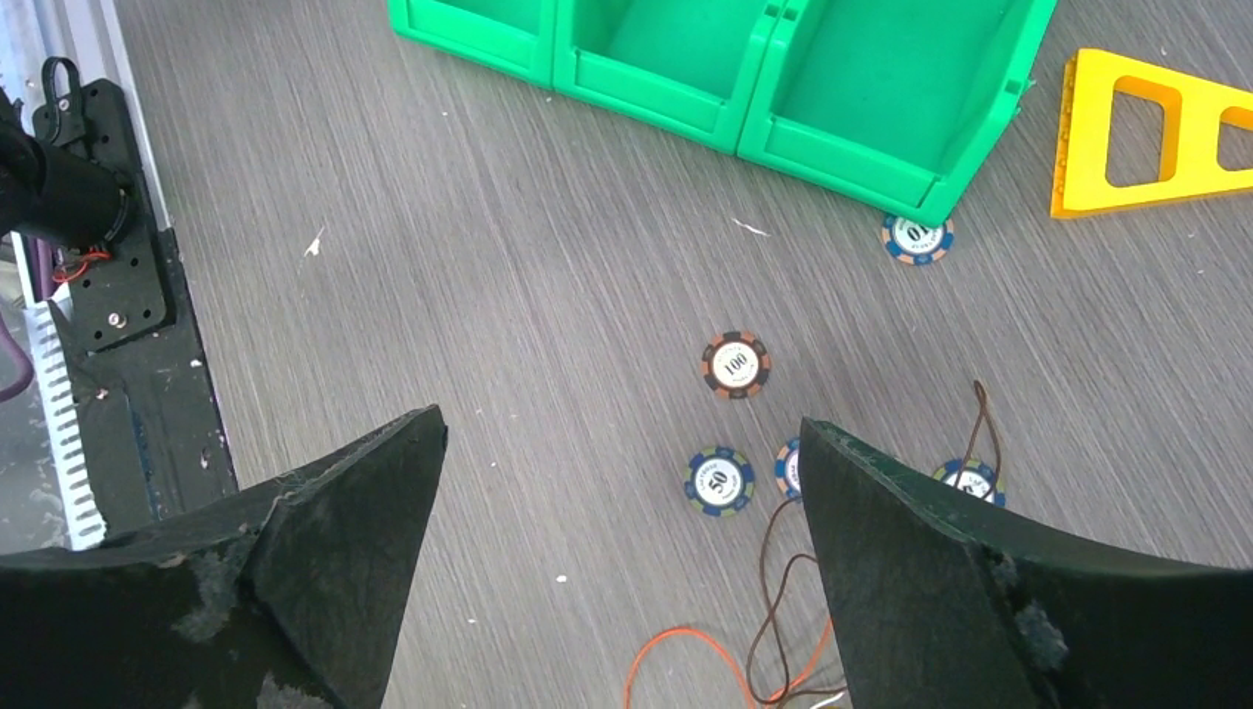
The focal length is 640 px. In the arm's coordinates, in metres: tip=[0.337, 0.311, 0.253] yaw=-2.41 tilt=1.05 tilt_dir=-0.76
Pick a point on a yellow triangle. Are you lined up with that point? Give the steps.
Yellow triangle: pixel (1203, 104)
Going straight down, the gripper lands at: (676, 450)
Error right in the picture ≈ 0.291 m
Error up in the picture ≈ 0.188 m
Picture right, in the arm's axes = (cos(yaw), sin(yaw)) = (cos(-2.41), sin(-2.41)) = (-0.744, -0.668)
Picture up, in the arm's axes = (-sin(yaw), cos(yaw)) = (0.668, -0.744)
Move = error right × picture right + error up × picture up = 0.291 × (-0.744, -0.668) + 0.188 × (0.668, -0.744) = (-0.091, -0.334) m
Target = tip + move = (0.337, 0.311) + (-0.091, -0.334) = (0.246, -0.023) m
Length of the move = √((-0.091)² + (-0.334)²) = 0.346 m
Lined up (within 0.02 m)? 0.346 ≥ 0.02, so no
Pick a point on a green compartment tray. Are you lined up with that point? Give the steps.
Green compartment tray: pixel (854, 92)
Going straight down, the gripper lands at: (676, 450)
Error right in the picture ≈ 0.111 m
Error up in the picture ≈ 0.216 m
Picture right, in the arm's axes = (cos(yaw), sin(yaw)) = (cos(-2.41), sin(-2.41)) = (-0.744, -0.668)
Picture up, in the arm's axes = (-sin(yaw), cos(yaw)) = (0.668, -0.744)
Move = error right × picture right + error up × picture up = 0.111 × (-0.744, -0.668) + 0.216 × (0.668, -0.744) = (0.062, -0.235) m
Target = tip + move = (0.337, 0.311) + (0.062, -0.235) = (0.399, 0.076) m
Length of the move = √(0.062² + (-0.235)²) = 0.243 m
Lined up (within 0.02 m)? 0.243 ≥ 0.02, so no
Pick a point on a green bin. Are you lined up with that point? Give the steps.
Green bin: pixel (894, 81)
Going straight down, the gripper lands at: (676, 450)
Error right in the picture ≈ 0.135 m
Error up in the picture ≈ 0.222 m
Picture right, in the arm's axes = (cos(yaw), sin(yaw)) = (cos(-2.41), sin(-2.41)) = (-0.744, -0.668)
Picture up, in the arm's axes = (-sin(yaw), cos(yaw)) = (0.668, -0.744)
Move = error right × picture right + error up × picture up = 0.135 × (-0.744, -0.668) + 0.222 × (0.668, -0.744) = (0.048, -0.255) m
Target = tip + move = (0.337, 0.311) + (0.048, -0.255) = (0.385, 0.056) m
Length of the move = √(0.048² + (-0.255)²) = 0.259 m
Lined up (within 0.02 m)? 0.259 ≥ 0.02, so no
